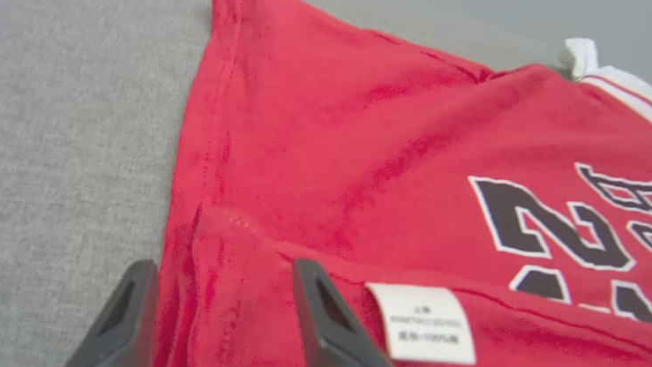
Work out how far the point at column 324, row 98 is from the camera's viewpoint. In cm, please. The z-distance from the camera to the point at column 324, row 98 is 22.8cm.
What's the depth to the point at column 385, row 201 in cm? The depth of the point at column 385, row 201 is 20.2cm.
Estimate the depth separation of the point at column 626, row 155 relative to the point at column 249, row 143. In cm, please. Depth-wise, the point at column 626, row 155 exceeds the point at column 249, row 143 by 11.2cm.
